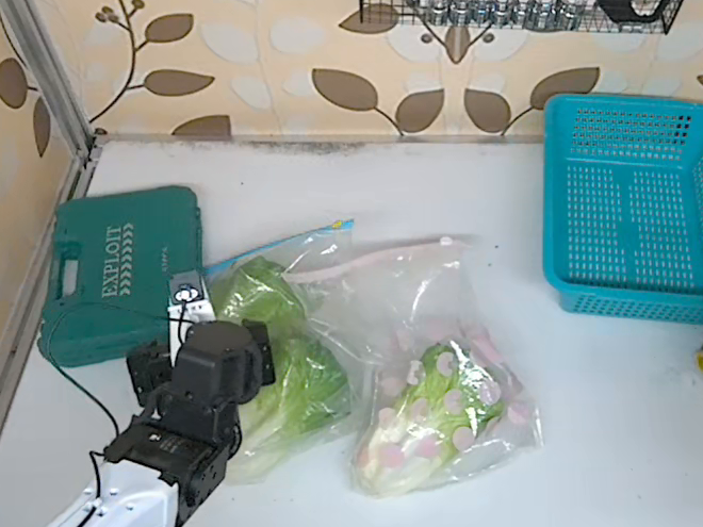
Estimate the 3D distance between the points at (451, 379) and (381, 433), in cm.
9.5
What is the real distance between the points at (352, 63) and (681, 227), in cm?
52.8
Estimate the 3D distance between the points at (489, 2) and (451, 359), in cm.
40.4
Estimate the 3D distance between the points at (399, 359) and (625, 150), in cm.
52.8
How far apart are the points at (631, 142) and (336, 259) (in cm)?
50.0
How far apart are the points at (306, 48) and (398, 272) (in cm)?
37.5
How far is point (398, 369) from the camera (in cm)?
85.0
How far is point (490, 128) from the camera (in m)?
1.259
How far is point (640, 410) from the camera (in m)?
0.978
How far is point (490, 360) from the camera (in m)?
0.891
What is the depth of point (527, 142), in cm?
123.1
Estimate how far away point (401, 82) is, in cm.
117.9
